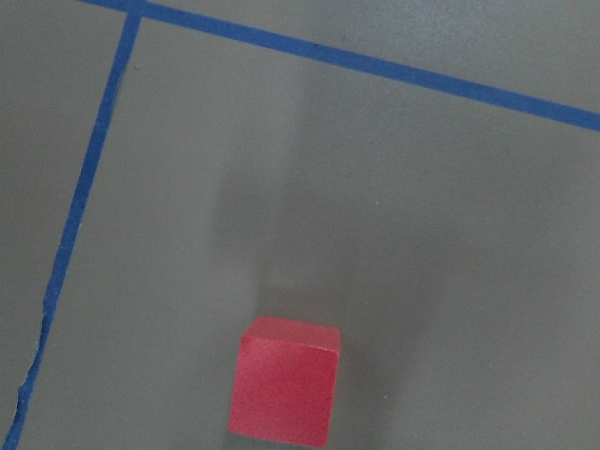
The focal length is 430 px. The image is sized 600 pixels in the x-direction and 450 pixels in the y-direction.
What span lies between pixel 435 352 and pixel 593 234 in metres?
0.117

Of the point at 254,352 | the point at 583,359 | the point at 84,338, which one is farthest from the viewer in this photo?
the point at 84,338

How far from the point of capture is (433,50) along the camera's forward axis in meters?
0.263

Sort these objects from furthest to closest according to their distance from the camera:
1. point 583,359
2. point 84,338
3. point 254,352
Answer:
point 84,338, point 583,359, point 254,352

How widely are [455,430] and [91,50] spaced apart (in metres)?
0.332

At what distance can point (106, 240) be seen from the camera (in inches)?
10.96

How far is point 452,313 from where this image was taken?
0.263 meters

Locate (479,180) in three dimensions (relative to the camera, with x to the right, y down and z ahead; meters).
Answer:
(0.108, -0.026, 0.261)

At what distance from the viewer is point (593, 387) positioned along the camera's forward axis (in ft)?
0.841

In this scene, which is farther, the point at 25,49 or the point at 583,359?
the point at 25,49

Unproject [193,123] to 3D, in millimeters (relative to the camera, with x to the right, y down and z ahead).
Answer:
(-68, -64, 275)

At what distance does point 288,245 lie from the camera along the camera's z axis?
0.270 metres

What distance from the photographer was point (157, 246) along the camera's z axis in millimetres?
276

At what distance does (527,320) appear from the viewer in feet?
0.851

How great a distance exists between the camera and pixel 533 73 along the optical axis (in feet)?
0.847

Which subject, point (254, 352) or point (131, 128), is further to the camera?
point (131, 128)

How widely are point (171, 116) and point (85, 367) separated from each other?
0.561ft

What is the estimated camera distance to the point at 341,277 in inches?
10.53

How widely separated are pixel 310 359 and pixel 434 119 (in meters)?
0.159

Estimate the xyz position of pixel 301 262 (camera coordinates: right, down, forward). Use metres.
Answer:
(0.001, 0.025, 0.269)

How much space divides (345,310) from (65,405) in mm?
192

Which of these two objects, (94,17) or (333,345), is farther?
(94,17)

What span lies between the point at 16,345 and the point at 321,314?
0.660 feet
